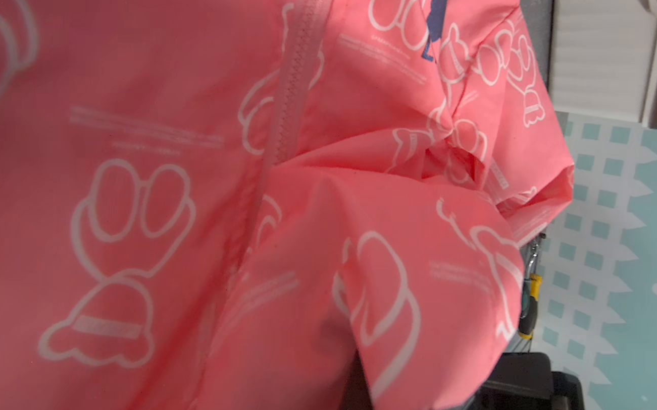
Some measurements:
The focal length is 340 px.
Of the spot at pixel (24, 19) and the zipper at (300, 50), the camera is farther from the zipper at (300, 50).
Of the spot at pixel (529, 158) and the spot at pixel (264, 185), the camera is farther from the spot at pixel (529, 158).
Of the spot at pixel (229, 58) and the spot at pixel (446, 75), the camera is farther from the spot at pixel (446, 75).
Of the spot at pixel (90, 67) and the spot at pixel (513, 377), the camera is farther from the spot at pixel (513, 377).
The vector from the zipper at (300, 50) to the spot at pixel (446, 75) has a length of 0.104 metres.
